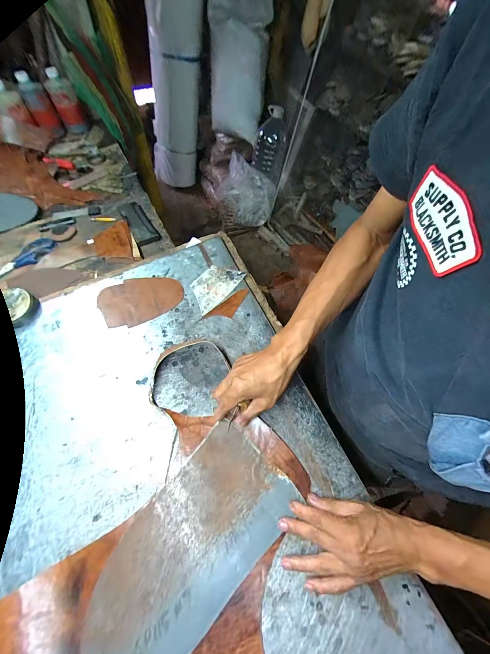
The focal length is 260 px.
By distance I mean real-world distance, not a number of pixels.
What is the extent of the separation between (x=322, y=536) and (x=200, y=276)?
455 mm

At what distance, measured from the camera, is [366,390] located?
36.4 cm

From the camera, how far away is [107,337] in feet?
1.584

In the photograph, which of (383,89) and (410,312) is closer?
(410,312)

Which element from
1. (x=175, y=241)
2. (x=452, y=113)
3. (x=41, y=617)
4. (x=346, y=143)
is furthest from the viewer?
(x=175, y=241)

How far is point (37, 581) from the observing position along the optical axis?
0.321 metres

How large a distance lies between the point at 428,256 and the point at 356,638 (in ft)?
1.411

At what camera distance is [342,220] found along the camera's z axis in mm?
1656

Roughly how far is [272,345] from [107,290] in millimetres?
359

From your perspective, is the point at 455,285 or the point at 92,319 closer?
the point at 455,285

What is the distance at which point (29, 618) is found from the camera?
0.997 feet

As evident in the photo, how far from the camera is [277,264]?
1748mm

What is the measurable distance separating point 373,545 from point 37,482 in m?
0.450

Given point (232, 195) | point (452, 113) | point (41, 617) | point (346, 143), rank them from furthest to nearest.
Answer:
point (232, 195) → point (346, 143) → point (41, 617) → point (452, 113)

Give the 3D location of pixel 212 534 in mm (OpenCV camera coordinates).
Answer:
(-43, 276, 350)

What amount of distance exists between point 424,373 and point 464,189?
0.156 meters

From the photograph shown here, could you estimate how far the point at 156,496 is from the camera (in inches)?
14.45

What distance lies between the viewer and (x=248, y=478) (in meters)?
0.379

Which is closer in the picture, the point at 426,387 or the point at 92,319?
the point at 426,387

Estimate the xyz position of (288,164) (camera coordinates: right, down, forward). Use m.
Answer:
(0.263, -0.984, 1.586)

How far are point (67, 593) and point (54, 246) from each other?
625mm

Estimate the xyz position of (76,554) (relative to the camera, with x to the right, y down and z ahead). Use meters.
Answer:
(-0.216, 0.291, 0.337)

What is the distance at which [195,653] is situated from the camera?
11.77 inches
